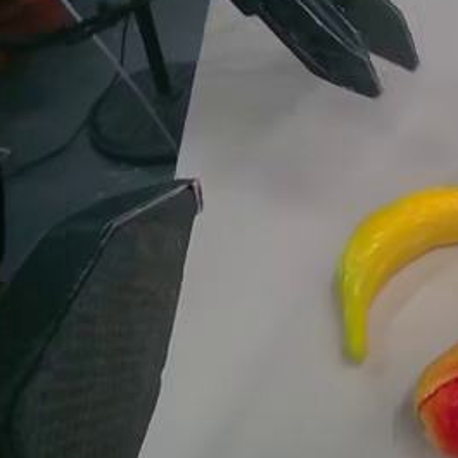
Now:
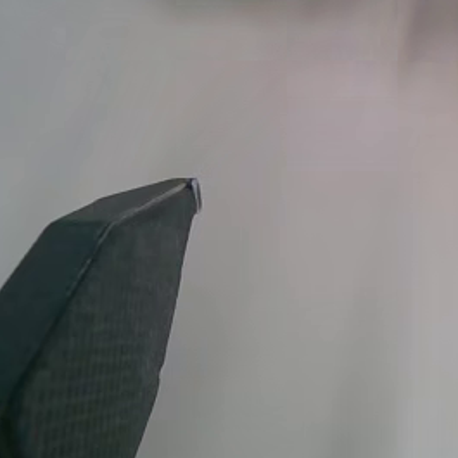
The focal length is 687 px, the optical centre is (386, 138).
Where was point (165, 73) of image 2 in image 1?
[326, 239]
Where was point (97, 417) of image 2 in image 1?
on the gripper
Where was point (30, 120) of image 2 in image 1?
[216, 269]
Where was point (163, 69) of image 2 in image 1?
[325, 236]
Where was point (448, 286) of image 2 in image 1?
out of view
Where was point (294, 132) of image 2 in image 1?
[424, 306]
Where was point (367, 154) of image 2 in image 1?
out of view
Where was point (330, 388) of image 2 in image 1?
out of view
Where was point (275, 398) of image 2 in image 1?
out of view
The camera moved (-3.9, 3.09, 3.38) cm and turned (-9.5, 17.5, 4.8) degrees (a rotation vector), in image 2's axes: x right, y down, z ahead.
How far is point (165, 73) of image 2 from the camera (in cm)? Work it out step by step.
In image 1: (326, 239)
Lens distortion: small
With the camera's turn undone = (326, 239) rotated by (9.5, -17.5, -4.8) degrees = (108, 141)
Disparity in y = 141 - 73 = 68 px
Pixels from centre = 141 - 138 = 3 px
Depth = (focal length * move down - pixels from centre * move ahead) / disparity = (687 * 3.09 - 3 * 3.38) / 68 = (2122.83 - 10.14) / 68 = 2112.69 / 68 = 31.1 cm
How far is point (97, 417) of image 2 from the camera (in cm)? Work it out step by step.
In image 1: it moves with the camera, so can't triangulate
Depth by eye ≈ 6.7 cm
